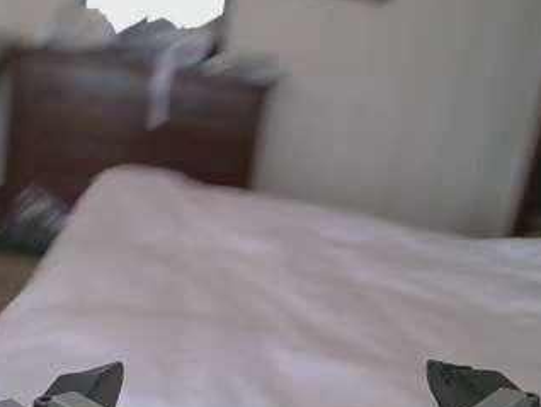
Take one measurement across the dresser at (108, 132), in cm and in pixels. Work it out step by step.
True span ~ 111.5 cm
Edge pixels: (11, 130), (255, 137)
Apparent span = sqrt((255 - 11)**2 + (137 - 130)**2) = 244 px
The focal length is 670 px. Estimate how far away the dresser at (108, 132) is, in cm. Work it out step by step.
Distance = focal length * true span / apparent span = 670 * 111.5 / 244 = 306.2 cm
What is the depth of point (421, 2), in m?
3.525
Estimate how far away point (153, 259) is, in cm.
101.4
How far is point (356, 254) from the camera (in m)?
1.319
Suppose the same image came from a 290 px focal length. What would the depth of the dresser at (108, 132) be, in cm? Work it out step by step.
Distance = focal length * true span / apparent span = 290 * 111.5 / 244 = 132.5 cm
